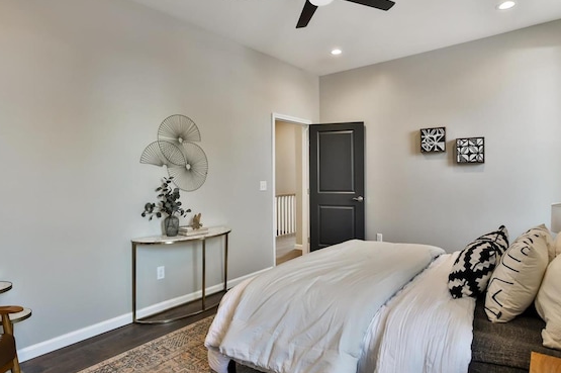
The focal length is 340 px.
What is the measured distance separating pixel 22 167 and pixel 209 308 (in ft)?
6.43

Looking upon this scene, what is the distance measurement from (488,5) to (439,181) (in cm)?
200

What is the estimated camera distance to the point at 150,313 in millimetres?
3139

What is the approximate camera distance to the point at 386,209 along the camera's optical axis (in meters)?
4.71

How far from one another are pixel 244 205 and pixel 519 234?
10.1 feet

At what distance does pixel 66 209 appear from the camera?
2574 millimetres

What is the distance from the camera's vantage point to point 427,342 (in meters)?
1.47

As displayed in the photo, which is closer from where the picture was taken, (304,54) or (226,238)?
(226,238)

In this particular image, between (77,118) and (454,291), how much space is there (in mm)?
2845

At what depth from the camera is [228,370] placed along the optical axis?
6.81 ft

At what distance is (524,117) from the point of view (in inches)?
146

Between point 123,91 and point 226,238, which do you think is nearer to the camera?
point 123,91

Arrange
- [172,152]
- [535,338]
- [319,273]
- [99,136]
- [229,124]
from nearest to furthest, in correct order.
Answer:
[535,338]
[319,273]
[99,136]
[172,152]
[229,124]

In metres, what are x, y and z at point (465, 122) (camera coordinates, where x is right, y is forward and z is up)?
(2.24, 4.10, 0.77)

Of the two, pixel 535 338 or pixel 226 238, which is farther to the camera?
pixel 226 238

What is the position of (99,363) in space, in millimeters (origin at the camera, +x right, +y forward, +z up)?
(-1221, 2317, -1191)

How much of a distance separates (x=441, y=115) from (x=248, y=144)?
2.45m

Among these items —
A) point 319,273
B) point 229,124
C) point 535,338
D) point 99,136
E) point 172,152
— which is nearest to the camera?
point 535,338

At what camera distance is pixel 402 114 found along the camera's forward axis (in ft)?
15.0

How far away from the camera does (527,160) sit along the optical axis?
372 centimetres

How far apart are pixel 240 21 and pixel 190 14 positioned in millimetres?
490

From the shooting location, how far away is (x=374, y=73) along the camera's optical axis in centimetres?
475

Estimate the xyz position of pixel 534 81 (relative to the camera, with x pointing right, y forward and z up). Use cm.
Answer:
(273, 365, 113)
